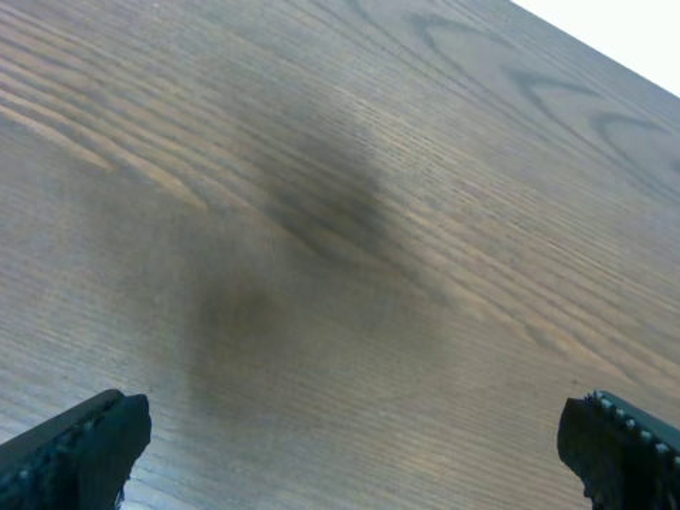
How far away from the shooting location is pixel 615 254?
0.391 metres

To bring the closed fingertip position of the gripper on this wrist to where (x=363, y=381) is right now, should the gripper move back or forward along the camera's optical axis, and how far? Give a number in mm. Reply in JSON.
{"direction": "forward", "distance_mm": 193}

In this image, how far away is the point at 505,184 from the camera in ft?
1.247

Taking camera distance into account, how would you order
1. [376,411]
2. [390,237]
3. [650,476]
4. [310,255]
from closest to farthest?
[650,476] < [376,411] < [310,255] < [390,237]

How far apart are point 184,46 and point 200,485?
0.950 ft

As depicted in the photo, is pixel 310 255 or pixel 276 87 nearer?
pixel 310 255

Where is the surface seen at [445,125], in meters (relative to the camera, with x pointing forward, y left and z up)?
(0.383, -0.089, 0.109)

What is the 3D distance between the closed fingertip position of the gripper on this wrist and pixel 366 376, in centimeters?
20.0

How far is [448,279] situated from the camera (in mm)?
332

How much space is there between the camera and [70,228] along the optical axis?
0.882 ft

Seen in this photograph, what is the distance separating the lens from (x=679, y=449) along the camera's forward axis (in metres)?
0.067

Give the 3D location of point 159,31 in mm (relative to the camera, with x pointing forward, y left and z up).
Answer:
(333, 129, 160)

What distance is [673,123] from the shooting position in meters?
0.483

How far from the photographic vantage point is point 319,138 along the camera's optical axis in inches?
13.45

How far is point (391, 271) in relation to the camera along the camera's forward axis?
1.052 feet

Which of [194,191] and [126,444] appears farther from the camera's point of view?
[194,191]

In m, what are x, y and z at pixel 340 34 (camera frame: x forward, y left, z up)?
(0.384, -0.001, 0.184)

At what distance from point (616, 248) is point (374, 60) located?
26.7 cm

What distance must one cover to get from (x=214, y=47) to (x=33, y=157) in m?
0.146

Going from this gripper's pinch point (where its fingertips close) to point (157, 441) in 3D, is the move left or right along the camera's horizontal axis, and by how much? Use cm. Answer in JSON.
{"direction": "left", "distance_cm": 9.9}

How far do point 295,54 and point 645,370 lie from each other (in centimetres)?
37.6

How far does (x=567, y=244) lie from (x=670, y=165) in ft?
0.623

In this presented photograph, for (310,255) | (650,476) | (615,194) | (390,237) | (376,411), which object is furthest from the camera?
(615,194)

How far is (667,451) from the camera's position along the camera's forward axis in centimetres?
6.8

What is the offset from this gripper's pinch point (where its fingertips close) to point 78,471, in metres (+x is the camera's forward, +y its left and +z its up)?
(-0.015, 0.048, -0.003)

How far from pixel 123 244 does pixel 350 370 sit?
15.5 centimetres

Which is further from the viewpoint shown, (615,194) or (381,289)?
(615,194)
